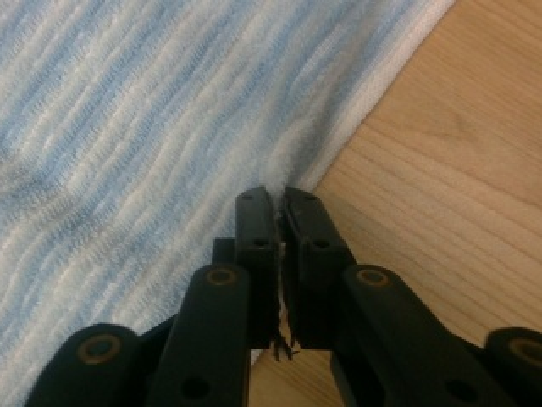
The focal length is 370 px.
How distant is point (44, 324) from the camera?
0.310ft

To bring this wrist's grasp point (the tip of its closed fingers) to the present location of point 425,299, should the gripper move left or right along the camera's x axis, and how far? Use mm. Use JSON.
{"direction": "right", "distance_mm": 48}

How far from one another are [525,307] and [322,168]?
76mm

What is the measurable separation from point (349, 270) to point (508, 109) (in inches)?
3.47

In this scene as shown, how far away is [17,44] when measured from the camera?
11.5cm

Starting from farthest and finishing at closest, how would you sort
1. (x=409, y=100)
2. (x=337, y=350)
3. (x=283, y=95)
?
(x=409, y=100) → (x=283, y=95) → (x=337, y=350)

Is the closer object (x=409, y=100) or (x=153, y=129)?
(x=153, y=129)

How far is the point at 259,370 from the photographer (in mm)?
110

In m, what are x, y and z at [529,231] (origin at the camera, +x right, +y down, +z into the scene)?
(0.079, 0.009, 0.120)

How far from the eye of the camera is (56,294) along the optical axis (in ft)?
0.304

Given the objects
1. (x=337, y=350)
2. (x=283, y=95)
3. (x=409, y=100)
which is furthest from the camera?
(x=409, y=100)

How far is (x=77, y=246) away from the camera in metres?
0.092

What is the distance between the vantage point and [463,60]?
4.85 inches

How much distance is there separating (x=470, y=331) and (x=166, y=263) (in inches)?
3.66

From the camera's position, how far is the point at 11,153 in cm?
11.3

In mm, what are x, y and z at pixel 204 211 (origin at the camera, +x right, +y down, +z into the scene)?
(-18, 2, 97)

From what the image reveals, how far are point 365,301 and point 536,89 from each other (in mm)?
104

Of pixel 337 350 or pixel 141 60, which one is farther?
pixel 141 60

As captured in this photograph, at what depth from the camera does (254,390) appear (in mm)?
110

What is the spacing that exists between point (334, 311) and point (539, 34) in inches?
4.55

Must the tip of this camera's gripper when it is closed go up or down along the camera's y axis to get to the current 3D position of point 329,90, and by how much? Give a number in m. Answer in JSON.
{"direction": "up", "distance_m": 0.036}

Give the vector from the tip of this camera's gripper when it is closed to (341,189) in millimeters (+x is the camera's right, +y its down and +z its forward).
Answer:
(23, -11, 5)

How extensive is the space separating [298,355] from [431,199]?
0.206 feet

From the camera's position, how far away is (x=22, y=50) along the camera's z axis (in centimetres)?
11.5

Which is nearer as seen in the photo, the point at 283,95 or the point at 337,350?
the point at 337,350

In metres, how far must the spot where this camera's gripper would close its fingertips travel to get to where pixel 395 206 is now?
0.041

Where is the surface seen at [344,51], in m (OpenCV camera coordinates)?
(0.019, -0.040, 0.100)
